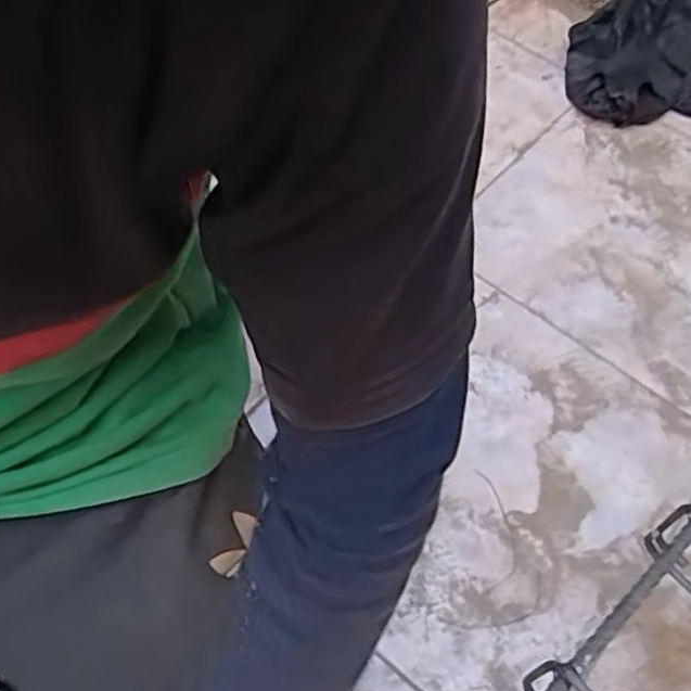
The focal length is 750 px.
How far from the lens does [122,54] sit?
0.18m

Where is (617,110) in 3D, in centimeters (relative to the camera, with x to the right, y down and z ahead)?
(37.7, -32.6, 101.4)

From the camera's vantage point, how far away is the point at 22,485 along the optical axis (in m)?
0.44

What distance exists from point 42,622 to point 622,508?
53.5cm

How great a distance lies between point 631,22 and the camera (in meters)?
1.08

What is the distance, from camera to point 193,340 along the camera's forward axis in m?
0.45

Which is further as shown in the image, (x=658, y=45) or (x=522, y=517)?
(x=658, y=45)

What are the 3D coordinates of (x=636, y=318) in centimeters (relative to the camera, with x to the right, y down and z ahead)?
(34.2, -3.2, 86.6)

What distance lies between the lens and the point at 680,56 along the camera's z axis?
107.2 cm

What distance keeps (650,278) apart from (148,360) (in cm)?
65.9

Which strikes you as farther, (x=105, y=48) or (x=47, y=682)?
(x=47, y=682)

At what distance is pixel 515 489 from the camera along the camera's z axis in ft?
2.46

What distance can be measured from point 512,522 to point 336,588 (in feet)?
1.50

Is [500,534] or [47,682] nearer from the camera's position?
[47,682]

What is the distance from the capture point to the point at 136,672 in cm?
44.4

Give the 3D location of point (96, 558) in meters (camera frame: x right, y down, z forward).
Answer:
(-0.148, 0.127, 0.456)

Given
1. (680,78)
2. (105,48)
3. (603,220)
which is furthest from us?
(680,78)

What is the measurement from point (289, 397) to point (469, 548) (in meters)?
0.48

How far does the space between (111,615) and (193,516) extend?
71mm

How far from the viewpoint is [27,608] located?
447mm

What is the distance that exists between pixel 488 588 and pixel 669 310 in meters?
0.40

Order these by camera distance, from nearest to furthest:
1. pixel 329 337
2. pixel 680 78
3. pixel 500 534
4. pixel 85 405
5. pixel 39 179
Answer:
1. pixel 39 179
2. pixel 329 337
3. pixel 85 405
4. pixel 500 534
5. pixel 680 78

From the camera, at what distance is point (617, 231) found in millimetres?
926
